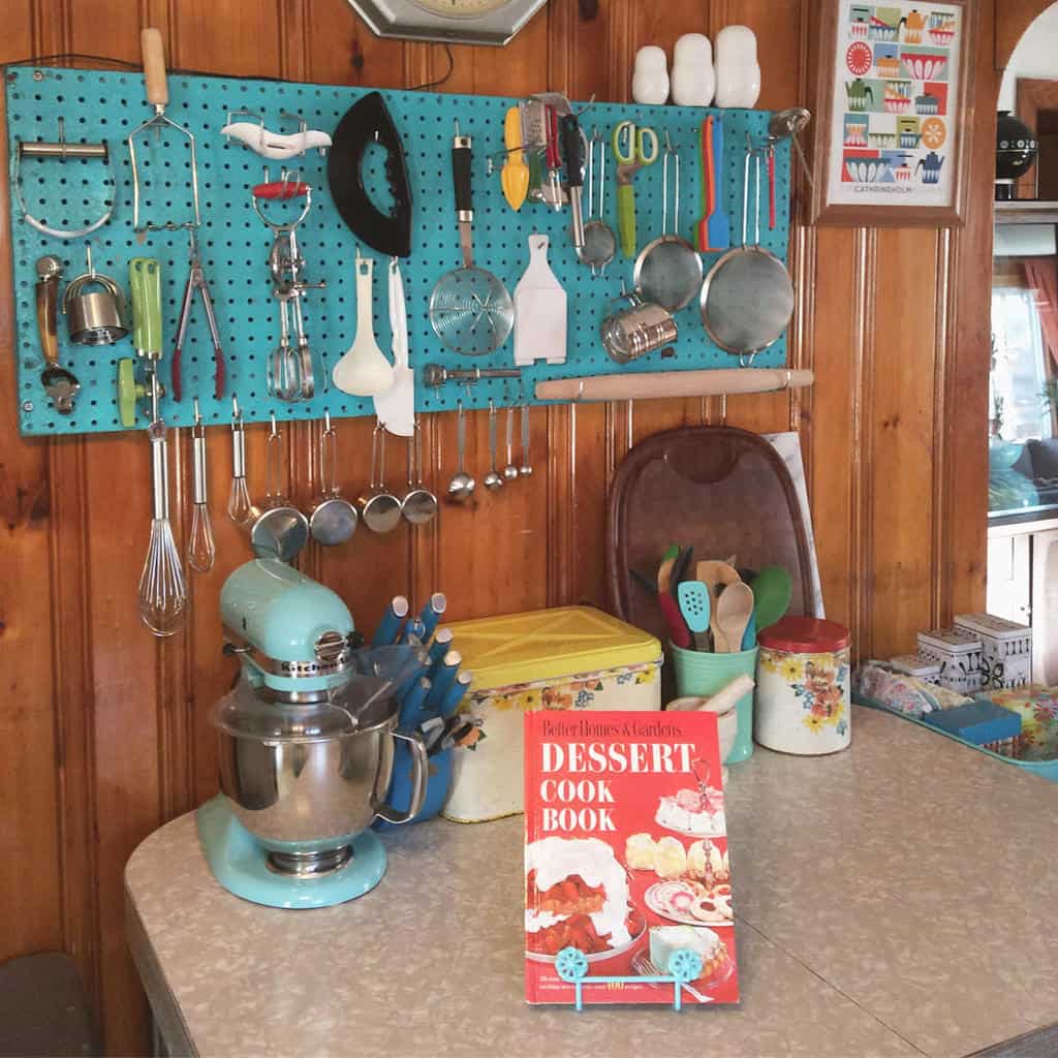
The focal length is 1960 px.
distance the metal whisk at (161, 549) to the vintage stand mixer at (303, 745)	0.37 m
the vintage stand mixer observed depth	2.07 m
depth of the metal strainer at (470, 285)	2.46 m
